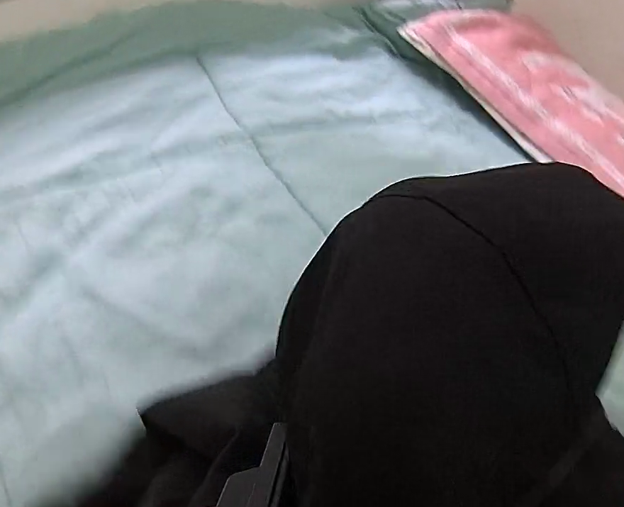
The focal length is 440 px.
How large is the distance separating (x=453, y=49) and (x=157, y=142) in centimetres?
56.1

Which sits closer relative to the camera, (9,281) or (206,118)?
(9,281)

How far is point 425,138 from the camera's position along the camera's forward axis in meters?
0.637

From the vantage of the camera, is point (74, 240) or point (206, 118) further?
point (206, 118)

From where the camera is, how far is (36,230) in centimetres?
36.5

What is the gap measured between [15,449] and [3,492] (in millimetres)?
33

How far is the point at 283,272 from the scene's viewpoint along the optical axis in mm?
398

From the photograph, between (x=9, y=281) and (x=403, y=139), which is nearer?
(x=9, y=281)

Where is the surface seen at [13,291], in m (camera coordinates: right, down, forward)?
(-0.260, 0.021, 0.316)

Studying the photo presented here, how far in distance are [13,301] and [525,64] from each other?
84.7 centimetres

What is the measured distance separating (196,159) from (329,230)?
0.568 ft

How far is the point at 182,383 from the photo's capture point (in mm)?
302

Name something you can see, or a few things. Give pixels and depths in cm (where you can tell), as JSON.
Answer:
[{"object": "mint-green quilted bed", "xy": [72, 234], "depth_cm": 37.2}, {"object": "pink pillow", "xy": [539, 92], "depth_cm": 67.2}, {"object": "large black garment", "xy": [447, 347]}]

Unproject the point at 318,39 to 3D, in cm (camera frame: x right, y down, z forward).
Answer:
(0.4, -40.6, 75.9)

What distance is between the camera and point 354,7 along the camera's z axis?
33.56 inches

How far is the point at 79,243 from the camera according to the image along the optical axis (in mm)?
366

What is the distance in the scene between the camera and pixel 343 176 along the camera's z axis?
20.45 inches

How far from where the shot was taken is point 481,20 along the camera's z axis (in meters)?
0.739
